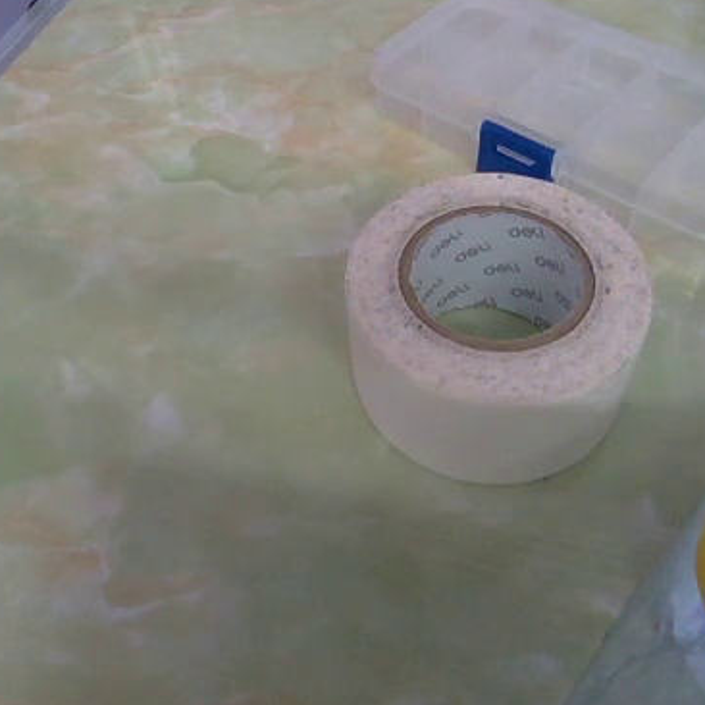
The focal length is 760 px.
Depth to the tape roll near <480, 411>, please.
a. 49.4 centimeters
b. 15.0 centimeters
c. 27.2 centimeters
b

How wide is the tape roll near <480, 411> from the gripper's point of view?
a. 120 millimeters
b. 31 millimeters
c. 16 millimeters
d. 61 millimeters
d

